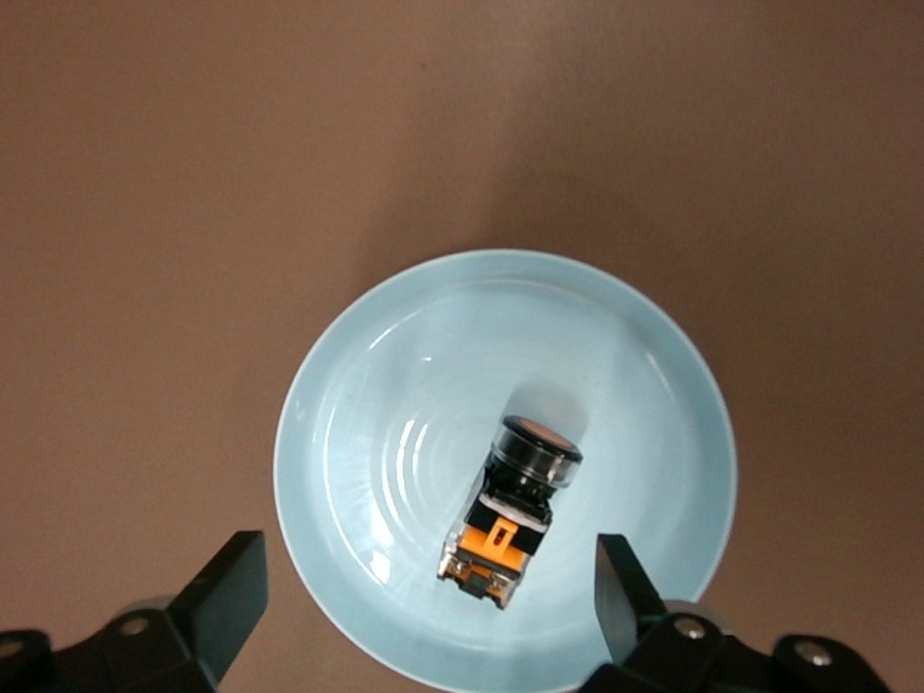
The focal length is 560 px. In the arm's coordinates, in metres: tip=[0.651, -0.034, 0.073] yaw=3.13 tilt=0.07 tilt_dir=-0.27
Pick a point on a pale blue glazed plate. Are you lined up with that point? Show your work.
Pale blue glazed plate: pixel (361, 432)
Going straight down, the gripper lands at: (455, 485)
Offset right in the picture ≈ -0.039 m
Offset up in the picture ≈ 0.024 m
Picture right, in the arm's axes = (cos(yaw), sin(yaw)) = (cos(3.13), sin(3.13)) = (-1.000, 0.012)
Picture up, in the arm's axes = (-sin(yaw), cos(yaw)) = (-0.012, -1.000)
Move = offset right · picture right + offset up · picture up = -0.039 · (-1.000, 0.012) + 0.024 · (-0.012, -1.000) = (0.039, -0.024) m
Target = tip + move = (0.651, -0.034) + (0.039, -0.024) = (0.690, -0.058) m
Length of the move = √(0.039² + (-0.024)²) = 0.046 m
Lined up (within 0.02 m)? 0.046 ≥ 0.02, so no
